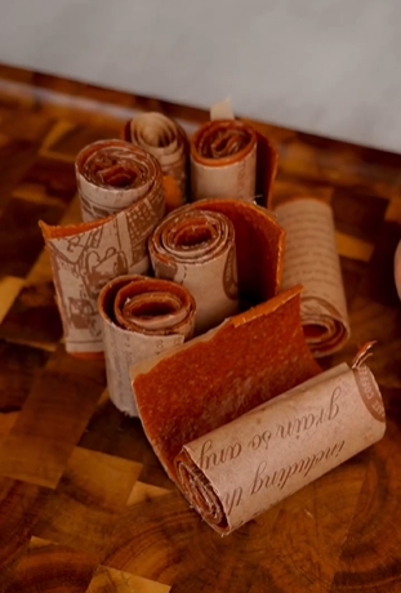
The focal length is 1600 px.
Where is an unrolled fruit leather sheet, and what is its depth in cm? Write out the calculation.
Location: (281, 446)
Edges: (188, 500), (377, 389)
Size in pixels = √((377 − 188)² + (500 − 389)²) = 219 px
Actual size ≈ 5.5 cm
Distance from the camera = focal length × actual size / size in pixels = 1600 × 5.5 / 219 = 40.2 cm
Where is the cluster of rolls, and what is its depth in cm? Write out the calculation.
Location: (195, 290)
Edges: (164, 116), (237, 526)
Size in pixels = √((237 − 164)² + (526 − 116)²) = 416 px
Actual size ≈ 11.0 cm
Distance from the camera = focal length × actual size / size in pixels = 1600 × 11.0 / 416 = 42.3 cm
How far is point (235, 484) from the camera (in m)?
0.396
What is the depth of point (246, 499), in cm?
39.8
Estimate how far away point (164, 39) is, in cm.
49.2
